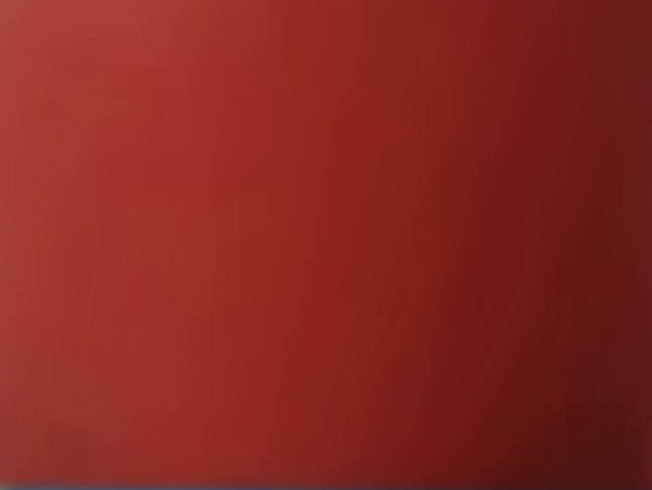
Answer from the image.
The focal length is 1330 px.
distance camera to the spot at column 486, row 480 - 3.3 in.
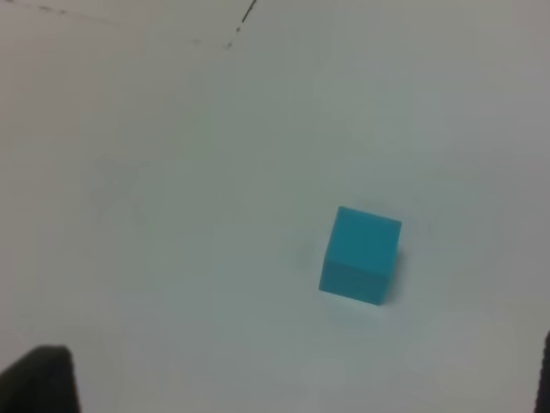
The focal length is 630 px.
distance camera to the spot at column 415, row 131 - 19.5 in.
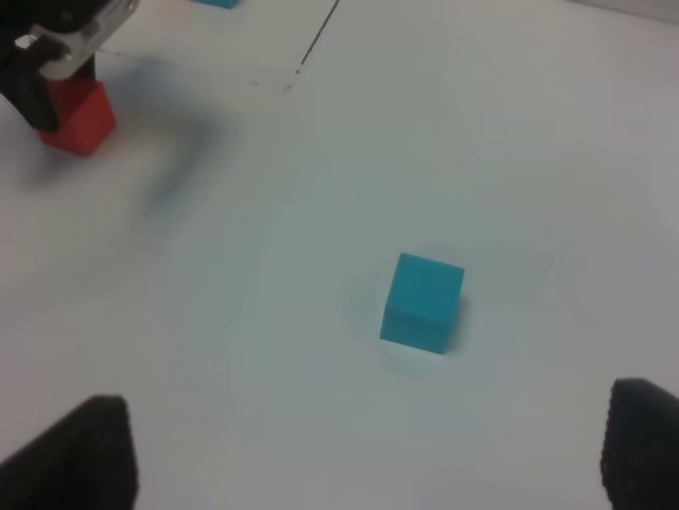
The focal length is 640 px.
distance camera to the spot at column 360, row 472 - 13.8 in.
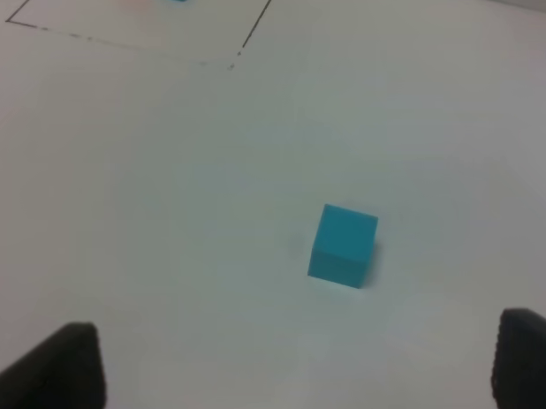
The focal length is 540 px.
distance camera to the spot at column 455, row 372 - 14.2 in.
